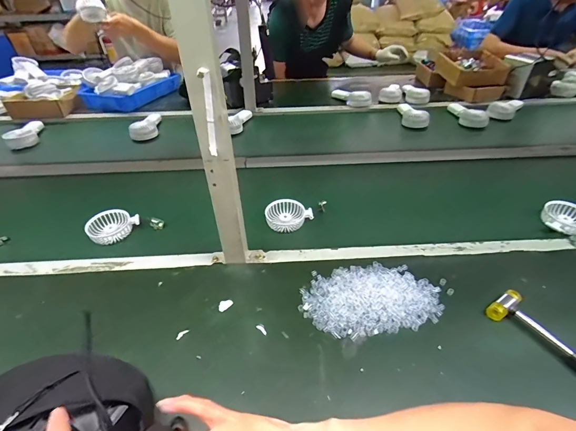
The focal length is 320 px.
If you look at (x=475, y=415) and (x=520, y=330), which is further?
(x=520, y=330)

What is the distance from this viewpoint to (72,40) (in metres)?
1.253

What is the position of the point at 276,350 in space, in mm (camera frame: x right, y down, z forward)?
(-17, 203, 475)

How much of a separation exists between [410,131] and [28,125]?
1.338 metres

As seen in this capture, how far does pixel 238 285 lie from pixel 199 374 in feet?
0.508

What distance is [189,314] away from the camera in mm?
526

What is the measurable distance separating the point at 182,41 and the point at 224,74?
2.850ft

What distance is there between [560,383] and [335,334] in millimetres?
318

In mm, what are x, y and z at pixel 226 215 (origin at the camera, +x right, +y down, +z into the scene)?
(-103, 0, 530)

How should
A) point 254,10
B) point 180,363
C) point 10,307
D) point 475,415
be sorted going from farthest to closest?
point 254,10, point 10,307, point 180,363, point 475,415

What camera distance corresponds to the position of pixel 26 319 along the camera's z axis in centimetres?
52.2

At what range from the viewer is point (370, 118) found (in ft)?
4.066

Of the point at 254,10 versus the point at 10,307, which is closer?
the point at 10,307

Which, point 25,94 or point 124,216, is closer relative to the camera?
point 124,216

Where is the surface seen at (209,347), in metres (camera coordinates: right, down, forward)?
(-0.119, 0.202, 0.483)

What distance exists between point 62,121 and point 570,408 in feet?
5.048

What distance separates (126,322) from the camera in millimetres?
508

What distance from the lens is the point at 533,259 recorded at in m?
0.599

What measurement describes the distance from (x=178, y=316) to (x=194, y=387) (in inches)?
4.78

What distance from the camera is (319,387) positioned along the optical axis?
1.426 ft

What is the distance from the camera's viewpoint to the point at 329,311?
514 mm

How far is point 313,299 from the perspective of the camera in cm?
53.5

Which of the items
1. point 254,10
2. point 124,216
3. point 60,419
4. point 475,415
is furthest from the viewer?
point 254,10
